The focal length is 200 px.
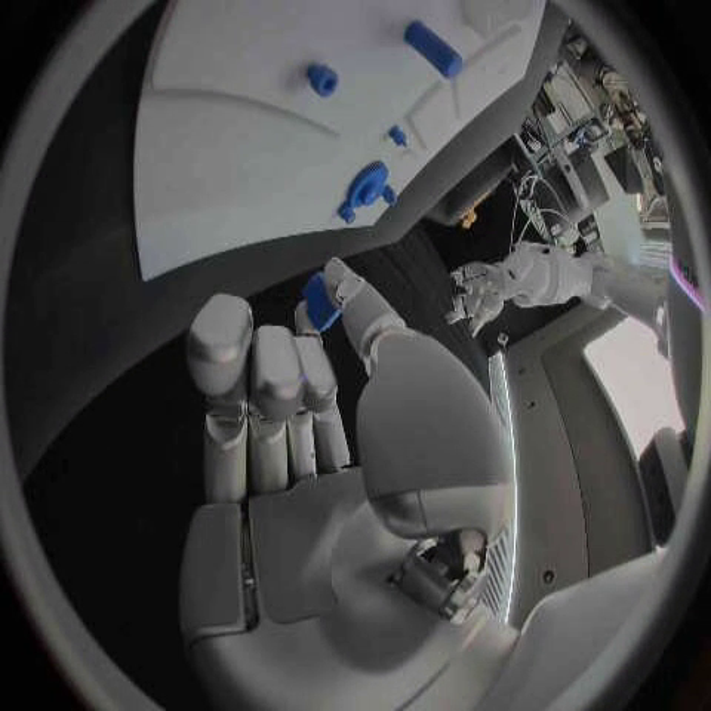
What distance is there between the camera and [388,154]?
7.66 inches

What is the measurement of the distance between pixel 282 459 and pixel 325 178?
0.651 ft

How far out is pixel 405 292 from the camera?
1.532m

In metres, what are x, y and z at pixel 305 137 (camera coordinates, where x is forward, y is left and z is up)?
(0.112, 0.032, 0.128)

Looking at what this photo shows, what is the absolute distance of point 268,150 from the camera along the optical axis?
10.2 centimetres

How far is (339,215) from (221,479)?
0.257 meters

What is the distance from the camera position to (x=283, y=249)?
0.808ft

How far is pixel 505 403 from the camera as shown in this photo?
6.266 feet

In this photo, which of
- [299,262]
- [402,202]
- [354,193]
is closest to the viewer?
[354,193]

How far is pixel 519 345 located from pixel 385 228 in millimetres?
2914

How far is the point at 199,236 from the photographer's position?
117 millimetres

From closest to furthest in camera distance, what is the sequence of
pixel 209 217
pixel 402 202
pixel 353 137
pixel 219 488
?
pixel 219 488 < pixel 209 217 < pixel 353 137 < pixel 402 202

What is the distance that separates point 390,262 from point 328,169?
1.490 m

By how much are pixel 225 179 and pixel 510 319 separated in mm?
3240

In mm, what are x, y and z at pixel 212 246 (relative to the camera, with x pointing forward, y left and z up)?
(137, 116, 74)

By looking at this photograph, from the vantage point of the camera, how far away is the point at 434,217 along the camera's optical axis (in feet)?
3.576

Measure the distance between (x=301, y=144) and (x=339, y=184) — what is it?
85 millimetres

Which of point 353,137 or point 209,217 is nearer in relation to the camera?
point 209,217

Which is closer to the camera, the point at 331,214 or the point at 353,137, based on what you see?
the point at 353,137

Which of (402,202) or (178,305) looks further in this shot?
(402,202)

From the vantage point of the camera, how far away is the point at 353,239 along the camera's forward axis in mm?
406

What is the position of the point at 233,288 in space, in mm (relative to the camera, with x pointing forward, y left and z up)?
(224, 148, 68)

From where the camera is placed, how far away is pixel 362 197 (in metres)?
0.219
